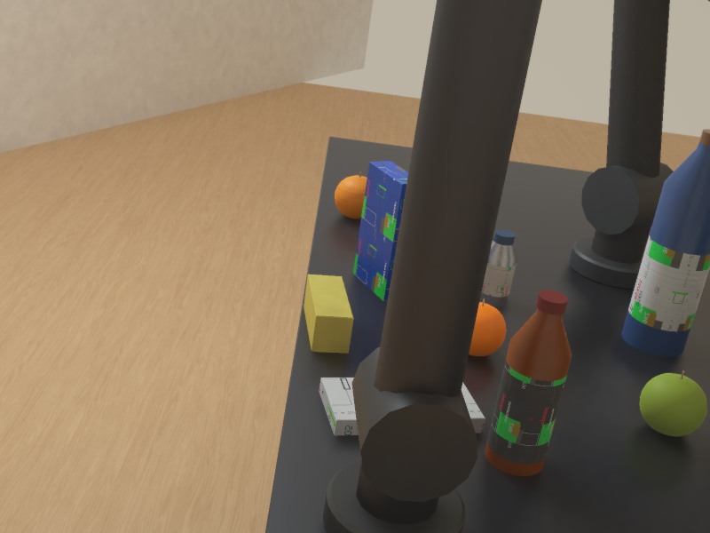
Is the camera more than 5.9 feet away from the point at 132,354? (yes/no)
=> yes
What's the distance from my viewpoint to the box near 380,226 in feet? A rough figure will do.
=> 4 feet
Distance of the point at 698,273 from the lens in feet? A rough figure will do.
=> 4 feet
What depth does the camera see the block near 327,314 at in feet? A rough figure will do.
=> 4 feet
How far away from the viewer does the point at 609,202 sit in feet? A rough figure will do.
=> 5 feet
Compare the depth of the bottle near 531,390 and the point at 396,449. Which is farther?
=> the bottle near 531,390
